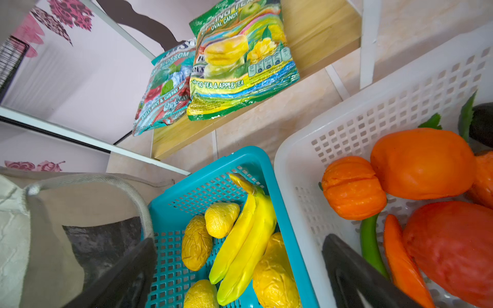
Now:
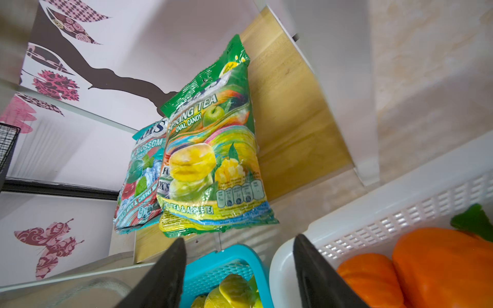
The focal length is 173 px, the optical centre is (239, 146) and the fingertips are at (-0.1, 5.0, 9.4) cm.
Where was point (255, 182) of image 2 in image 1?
[285, 48]
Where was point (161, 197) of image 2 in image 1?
[195, 78]
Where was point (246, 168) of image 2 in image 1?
[277, 41]
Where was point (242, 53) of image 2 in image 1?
out of view
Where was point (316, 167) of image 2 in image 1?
[331, 46]
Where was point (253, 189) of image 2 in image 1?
[282, 54]
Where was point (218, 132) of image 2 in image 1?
[253, 21]
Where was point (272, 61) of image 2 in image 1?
out of view
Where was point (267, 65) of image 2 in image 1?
out of view
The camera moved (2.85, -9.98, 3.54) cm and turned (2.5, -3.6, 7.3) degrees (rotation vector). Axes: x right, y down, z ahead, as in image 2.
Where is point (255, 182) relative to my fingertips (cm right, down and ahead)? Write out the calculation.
Match in image 1: (285, 48)
Lens distortion: small
Corrected for the turn = (285, 48) rotated by (-2.5, 3.6, -7.3) degrees = (283, 51)
Disparity in y = 51 - 182 = -131 px
Pixels from centre = 51 - 146 = -95 px
Depth = (focal length × move down - pixels from centre × move ahead) / disparity = (173 × (-9.98) - (-95) × 3.54) / (-131) = (-1726.54 - (-336.3)) / (-131) = -1390.24 / (-131) = 10.6 cm
Right of the camera ≈ 1.0 cm
Down from the camera ≈ 2.0 cm
From the fingertips = (right, down, depth) - fingertips = (1.0, 2.0, 10.6) - (-0.1, 5.0, 9.4) = (1.1, -3.0, 1.2) cm
Between the fingers? no
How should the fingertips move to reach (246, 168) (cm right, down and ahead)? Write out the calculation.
Match in image 1: (277, 41)
Lens distortion: small, but non-square pixels can throw off triangulation
Depth ≈ 12.1 cm
Right of the camera = (x - centre x) × depth / focal length = (246 - 239) × 12.1 / 173 = 0.5 cm
Down from the camera = (y - centre y) × depth / focal length = (168 - 146) × 12.1 / 173 = 1.5 cm
From the fingertips = (right, down, depth) - fingertips = (0.5, 1.5, 12.1) - (-0.1, 5.0, 9.4) = (0.6, -3.5, 2.7) cm
Between the fingers? no
